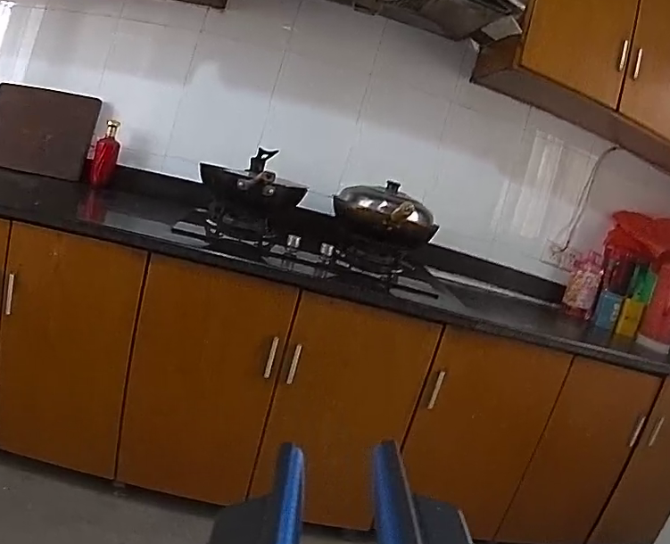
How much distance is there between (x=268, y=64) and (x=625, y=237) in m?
1.42

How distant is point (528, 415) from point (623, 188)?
1.07m

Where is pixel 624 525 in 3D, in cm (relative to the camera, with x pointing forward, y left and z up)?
(158.9, -102.8, -87.2)

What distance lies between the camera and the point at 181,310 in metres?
1.28

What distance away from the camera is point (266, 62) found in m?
1.72

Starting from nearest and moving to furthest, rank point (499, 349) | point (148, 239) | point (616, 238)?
1. point (148, 239)
2. point (499, 349)
3. point (616, 238)

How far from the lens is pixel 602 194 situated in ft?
6.35

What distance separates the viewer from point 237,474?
4.549 ft

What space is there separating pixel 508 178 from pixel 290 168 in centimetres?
76.9

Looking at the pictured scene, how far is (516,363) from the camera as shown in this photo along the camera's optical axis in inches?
55.24

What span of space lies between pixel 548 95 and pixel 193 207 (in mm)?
1197

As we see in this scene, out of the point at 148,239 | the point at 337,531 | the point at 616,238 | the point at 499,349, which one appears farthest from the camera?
the point at 616,238

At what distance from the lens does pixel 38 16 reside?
62.75 inches

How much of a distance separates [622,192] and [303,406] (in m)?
1.50

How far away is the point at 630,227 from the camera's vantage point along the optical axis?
1.85m

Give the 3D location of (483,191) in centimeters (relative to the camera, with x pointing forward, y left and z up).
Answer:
(188.3, -52.5, 29.2)

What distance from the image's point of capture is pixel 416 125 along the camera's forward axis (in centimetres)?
181.7

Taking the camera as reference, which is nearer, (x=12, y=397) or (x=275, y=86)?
(x=12, y=397)

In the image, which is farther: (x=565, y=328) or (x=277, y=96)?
(x=277, y=96)

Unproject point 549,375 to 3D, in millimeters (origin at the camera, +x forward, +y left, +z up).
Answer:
(1423, -596, -280)

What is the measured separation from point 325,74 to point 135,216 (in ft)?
2.59

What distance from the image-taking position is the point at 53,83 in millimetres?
1648

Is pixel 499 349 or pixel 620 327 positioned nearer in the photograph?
pixel 499 349
